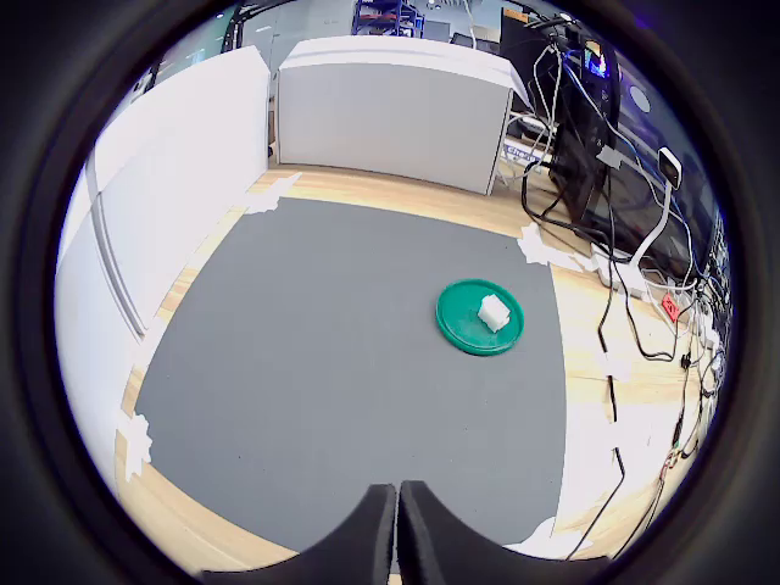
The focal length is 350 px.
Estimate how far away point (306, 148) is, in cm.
46.9
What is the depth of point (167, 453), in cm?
18.6
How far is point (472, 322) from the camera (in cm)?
31.0
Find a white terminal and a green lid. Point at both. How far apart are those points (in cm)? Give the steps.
White terminal: at (494, 312), depth ~ 30.2 cm
Green lid: at (463, 330), depth ~ 30.3 cm
Gap across the image ~ 3.3 cm
Depth gap = 30.3 - 30.2 = 0.1 cm
Distance = sqrt(gap across the image**2 + depth gap**2) = sqrt(3.3**2 + 0.1**2) = 3.3 cm
